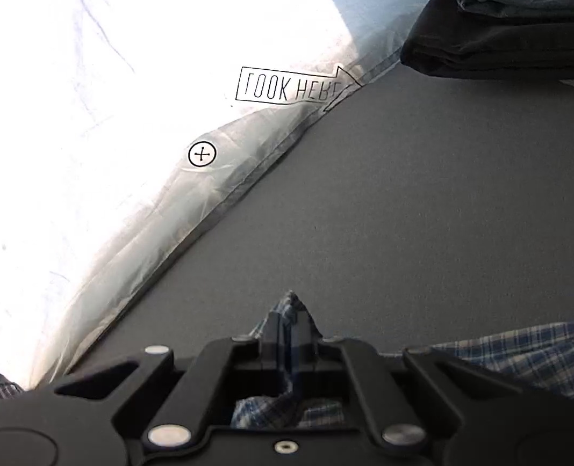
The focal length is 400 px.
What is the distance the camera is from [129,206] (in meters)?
0.40

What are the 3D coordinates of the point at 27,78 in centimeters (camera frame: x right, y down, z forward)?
(-22.7, -13.3, 27.6)

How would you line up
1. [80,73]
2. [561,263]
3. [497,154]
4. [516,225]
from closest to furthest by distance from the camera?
1. [561,263]
2. [516,225]
3. [497,154]
4. [80,73]

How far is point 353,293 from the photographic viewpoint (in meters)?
0.26

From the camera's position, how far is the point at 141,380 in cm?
7.4

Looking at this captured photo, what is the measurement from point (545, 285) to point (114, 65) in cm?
37.8

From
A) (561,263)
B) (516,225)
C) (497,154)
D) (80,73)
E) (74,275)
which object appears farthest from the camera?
(74,275)

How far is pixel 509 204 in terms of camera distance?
0.747 ft

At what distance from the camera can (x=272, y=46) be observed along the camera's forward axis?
0.39 metres

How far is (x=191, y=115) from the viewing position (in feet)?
1.29

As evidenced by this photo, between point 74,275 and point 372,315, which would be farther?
point 74,275

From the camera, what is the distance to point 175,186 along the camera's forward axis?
408 mm

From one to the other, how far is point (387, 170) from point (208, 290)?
0.18m

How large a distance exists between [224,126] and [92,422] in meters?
0.39

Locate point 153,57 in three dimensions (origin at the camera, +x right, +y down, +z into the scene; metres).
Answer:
(-0.128, -0.167, 0.342)

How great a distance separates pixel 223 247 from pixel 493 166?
246 millimetres

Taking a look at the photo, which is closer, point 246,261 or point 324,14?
point 246,261

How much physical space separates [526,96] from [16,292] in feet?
1.68

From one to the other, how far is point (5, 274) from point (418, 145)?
0.41 m

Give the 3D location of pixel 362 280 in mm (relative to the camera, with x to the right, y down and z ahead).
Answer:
(50, 32, 261)

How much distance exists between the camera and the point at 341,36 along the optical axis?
41.2 cm

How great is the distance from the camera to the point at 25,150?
300mm

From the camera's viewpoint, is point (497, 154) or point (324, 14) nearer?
point (497, 154)
